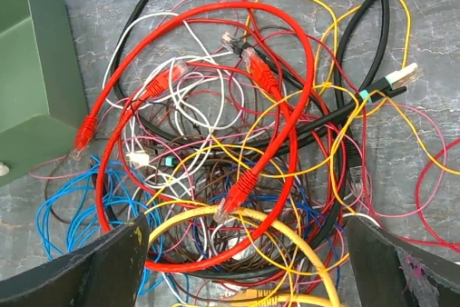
[request] From fingertips to the green tray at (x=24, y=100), what's the distance?
[reply] 36.9 cm
